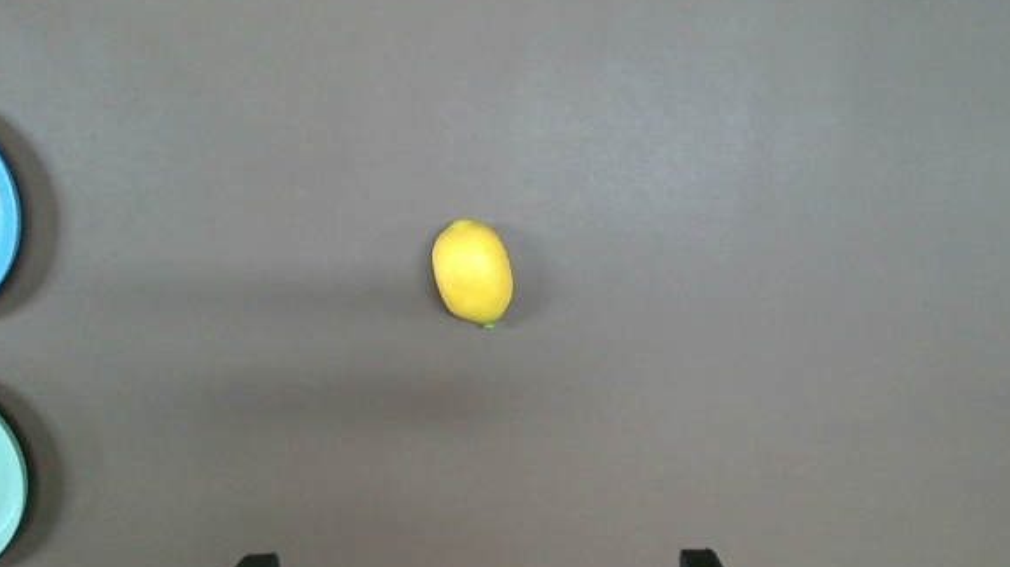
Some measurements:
40 mm: is the lemon wider than that? Reply YES or NO.
Answer:
YES
